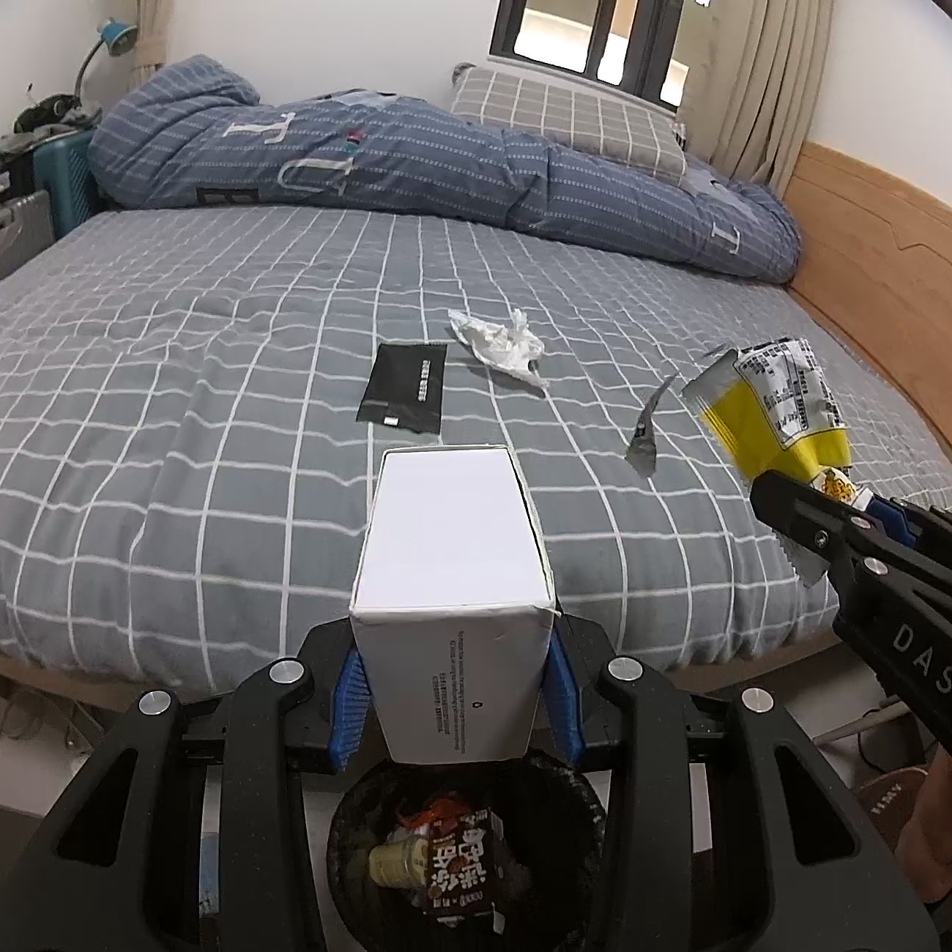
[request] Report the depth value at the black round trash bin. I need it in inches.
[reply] 15.9 inches
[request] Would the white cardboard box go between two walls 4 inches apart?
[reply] yes
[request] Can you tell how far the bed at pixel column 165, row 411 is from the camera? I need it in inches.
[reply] 10.9 inches
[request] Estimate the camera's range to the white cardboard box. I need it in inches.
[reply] 3.7 inches
